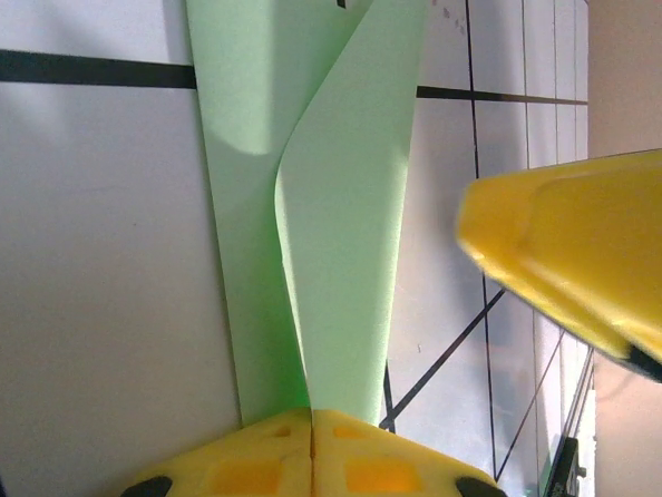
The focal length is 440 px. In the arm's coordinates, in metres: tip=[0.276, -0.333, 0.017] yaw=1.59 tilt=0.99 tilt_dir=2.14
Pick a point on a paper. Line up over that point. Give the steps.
Paper: pixel (269, 56)
Where the gripper would land: (278, 421)
Error right in the picture ~ -0.005 m
Error up in the picture ~ 0.079 m
Picture right, in the arm's axes = (cos(yaw), sin(yaw)) = (cos(1.59), sin(1.59)) = (-0.019, 1.000)
Picture up, in the arm's axes = (-sin(yaw), cos(yaw)) = (-1.000, -0.019)
Move = error right * picture right + error up * picture up = -0.005 * (-0.019, 1.000) + 0.079 * (-1.000, -0.019) = (-0.079, -0.007) m
Target = tip + move = (0.276, -0.333) + (-0.079, -0.007) = (0.197, -0.340) m
Length of the move = sqrt((-0.079)**2 + (-0.007)**2) = 0.079 m
Already lined up (within 0.02 m)? 0.079 >= 0.02, so no
